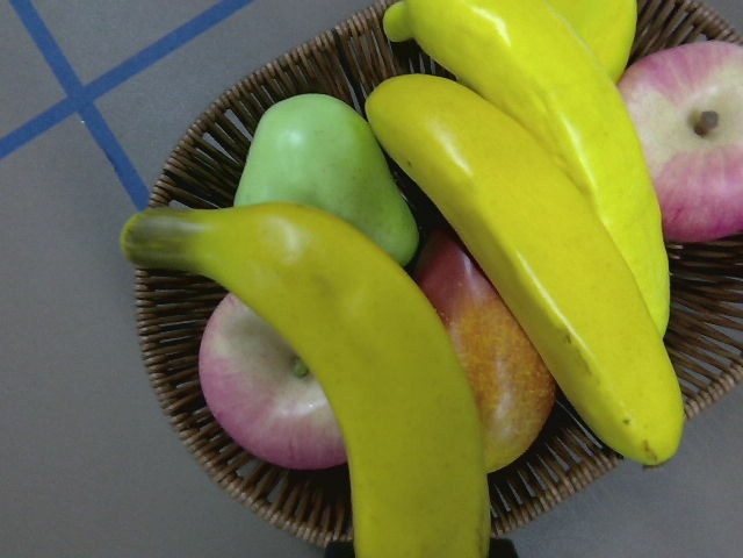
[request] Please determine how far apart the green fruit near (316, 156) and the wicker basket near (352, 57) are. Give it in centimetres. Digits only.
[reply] 8.0
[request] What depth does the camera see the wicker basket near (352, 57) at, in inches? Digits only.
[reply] 10.3
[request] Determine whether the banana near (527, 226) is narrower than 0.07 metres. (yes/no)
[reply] Yes
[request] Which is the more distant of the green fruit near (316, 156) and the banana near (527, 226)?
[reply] green fruit
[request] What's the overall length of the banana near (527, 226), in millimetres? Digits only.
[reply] 162
